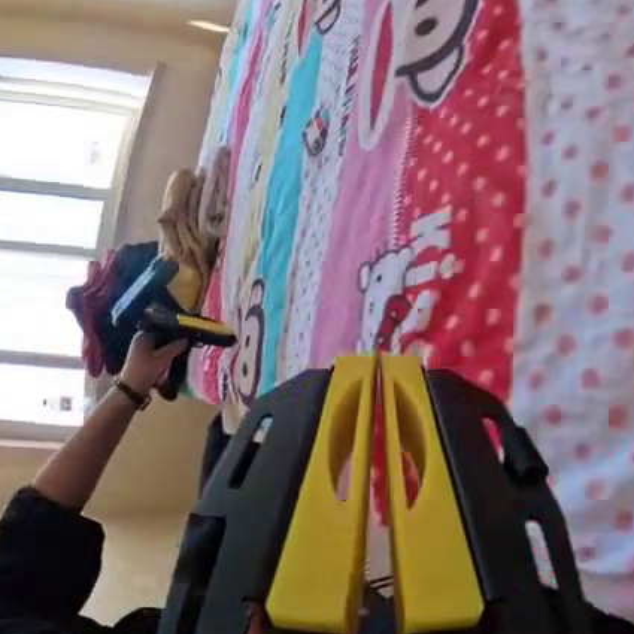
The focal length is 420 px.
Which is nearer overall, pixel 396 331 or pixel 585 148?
pixel 585 148

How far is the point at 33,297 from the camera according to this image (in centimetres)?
166.2

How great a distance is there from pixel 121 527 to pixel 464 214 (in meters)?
1.88

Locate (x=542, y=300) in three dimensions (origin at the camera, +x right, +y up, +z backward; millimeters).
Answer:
(96, 9, -162)

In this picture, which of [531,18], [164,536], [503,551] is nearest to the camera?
[503,551]

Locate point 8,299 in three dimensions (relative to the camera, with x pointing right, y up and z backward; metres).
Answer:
(-1.383, 0.117, -1.611)

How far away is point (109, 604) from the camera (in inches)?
40.39

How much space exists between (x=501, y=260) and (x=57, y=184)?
209.4 cm

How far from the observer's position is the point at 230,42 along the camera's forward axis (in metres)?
1.34

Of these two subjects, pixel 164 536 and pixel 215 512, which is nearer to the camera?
pixel 215 512

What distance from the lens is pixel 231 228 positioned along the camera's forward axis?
764 mm

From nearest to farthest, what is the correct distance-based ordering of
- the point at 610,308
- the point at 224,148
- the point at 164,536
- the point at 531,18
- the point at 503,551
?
the point at 503,551 → the point at 610,308 → the point at 531,18 → the point at 224,148 → the point at 164,536

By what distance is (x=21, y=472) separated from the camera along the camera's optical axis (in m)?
1.47

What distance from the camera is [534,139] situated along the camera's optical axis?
0.18 m

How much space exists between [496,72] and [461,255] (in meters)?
0.12

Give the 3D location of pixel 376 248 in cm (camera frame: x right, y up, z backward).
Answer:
(4.1, 4.8, -28.9)

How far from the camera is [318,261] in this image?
395mm

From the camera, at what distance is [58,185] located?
1.72 m

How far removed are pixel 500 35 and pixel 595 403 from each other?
0.22m

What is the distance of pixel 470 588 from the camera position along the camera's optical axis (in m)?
0.05

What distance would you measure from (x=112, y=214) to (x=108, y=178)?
0.21 metres

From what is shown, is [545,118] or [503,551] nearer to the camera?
[503,551]

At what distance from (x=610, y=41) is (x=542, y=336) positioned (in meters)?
0.15
